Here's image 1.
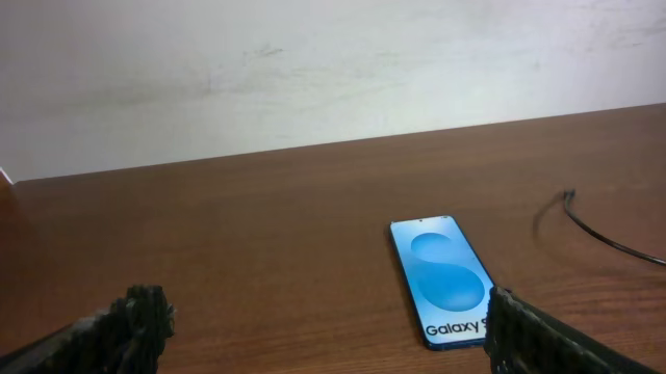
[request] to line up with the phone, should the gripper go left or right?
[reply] right
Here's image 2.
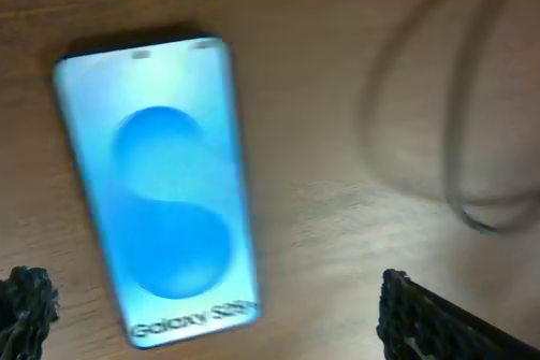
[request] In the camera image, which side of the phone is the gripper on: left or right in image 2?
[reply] right
